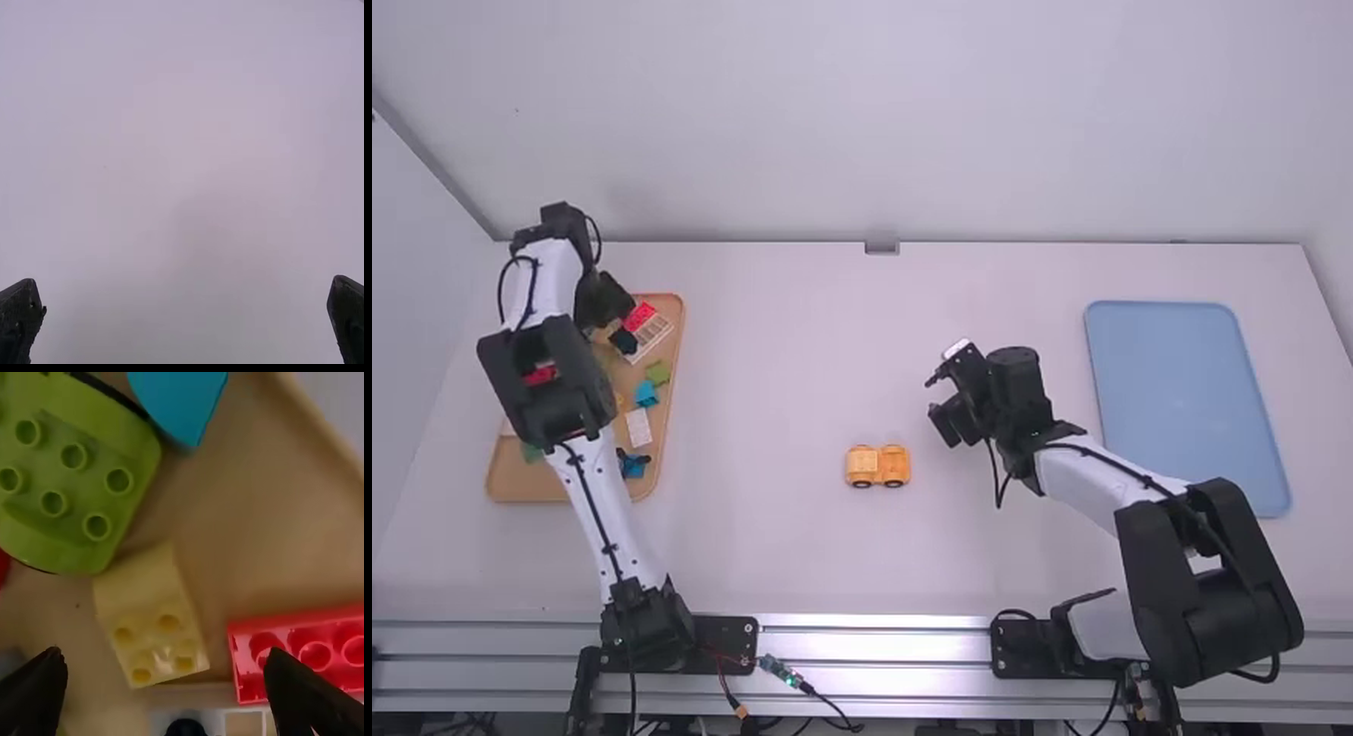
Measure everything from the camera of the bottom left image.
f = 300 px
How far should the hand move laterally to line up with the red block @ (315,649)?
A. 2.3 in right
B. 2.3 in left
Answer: A. 2.3 in right
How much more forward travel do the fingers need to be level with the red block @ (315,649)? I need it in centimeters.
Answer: 1.4 cm
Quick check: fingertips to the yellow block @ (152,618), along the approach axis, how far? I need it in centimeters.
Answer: 1.8 cm
